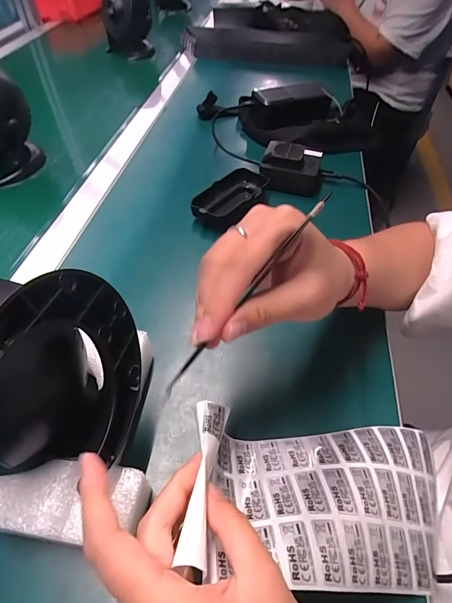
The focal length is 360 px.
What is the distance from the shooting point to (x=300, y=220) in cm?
19.7

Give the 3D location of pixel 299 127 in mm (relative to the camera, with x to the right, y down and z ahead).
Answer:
(109, -260, 540)

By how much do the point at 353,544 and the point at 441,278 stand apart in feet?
0.702

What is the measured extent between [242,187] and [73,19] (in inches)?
34.83

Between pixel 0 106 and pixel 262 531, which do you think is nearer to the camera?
pixel 262 531

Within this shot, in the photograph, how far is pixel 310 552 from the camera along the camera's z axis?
19.8 centimetres

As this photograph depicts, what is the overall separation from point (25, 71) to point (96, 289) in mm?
1171

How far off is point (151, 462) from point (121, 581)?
0.123 meters

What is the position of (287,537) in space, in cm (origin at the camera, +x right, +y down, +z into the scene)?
(3.5, 13.3, 20.3)

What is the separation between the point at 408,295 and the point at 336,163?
0.329m

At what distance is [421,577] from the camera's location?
0.224 meters

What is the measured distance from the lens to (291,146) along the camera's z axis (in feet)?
1.550

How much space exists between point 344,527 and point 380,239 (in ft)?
0.790

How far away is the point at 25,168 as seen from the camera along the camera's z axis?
20.17 inches

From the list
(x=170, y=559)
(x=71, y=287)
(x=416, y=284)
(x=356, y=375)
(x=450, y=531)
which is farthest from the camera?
(x=356, y=375)

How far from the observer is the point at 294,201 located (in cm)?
48.6

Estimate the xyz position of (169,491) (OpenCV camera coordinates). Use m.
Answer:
(-0.030, 0.102, 0.193)

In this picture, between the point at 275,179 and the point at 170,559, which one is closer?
the point at 170,559

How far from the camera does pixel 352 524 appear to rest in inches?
8.53

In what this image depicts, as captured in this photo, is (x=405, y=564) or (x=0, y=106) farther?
(x=0, y=106)

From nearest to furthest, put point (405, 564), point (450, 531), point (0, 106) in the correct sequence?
point (405, 564)
point (450, 531)
point (0, 106)

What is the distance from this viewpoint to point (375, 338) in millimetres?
361

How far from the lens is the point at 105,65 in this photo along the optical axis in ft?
2.952
